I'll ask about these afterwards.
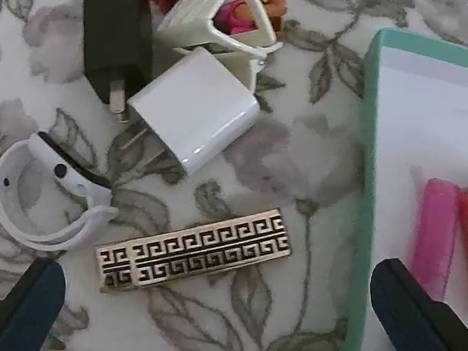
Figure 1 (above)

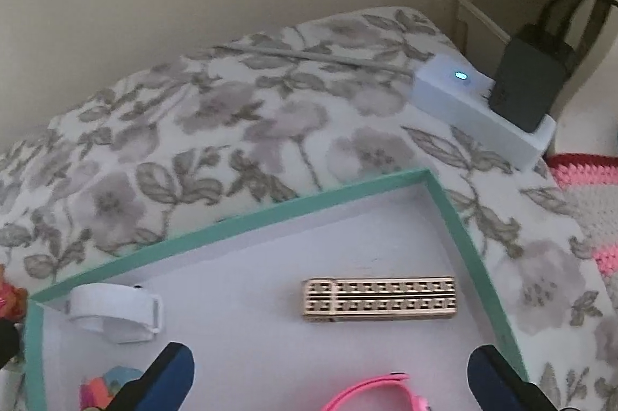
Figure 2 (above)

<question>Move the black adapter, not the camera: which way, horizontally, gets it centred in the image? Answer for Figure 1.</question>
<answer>Right.</answer>
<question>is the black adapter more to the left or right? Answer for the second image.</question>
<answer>Right.</answer>
